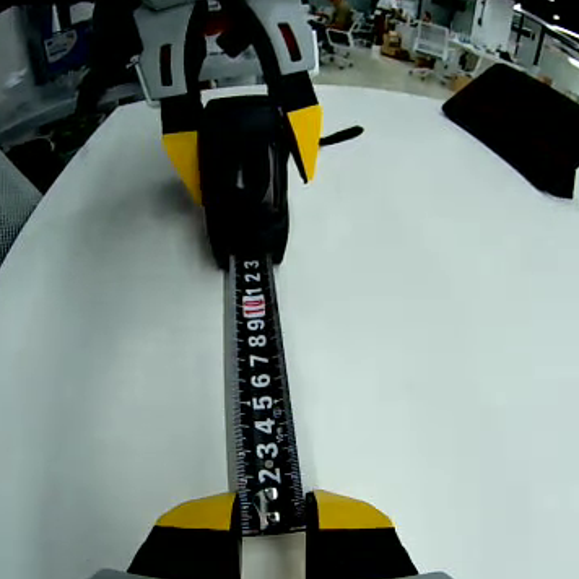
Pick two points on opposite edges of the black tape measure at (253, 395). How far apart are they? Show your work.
Actual span ≈ 2.5 cm
Edge pixels: (229, 399), (288, 391)
Apparent span = √((288 - 229)² + (399 - 391)²) = 60 px
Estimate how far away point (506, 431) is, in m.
0.137
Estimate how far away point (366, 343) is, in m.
0.167
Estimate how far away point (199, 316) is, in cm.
17.8
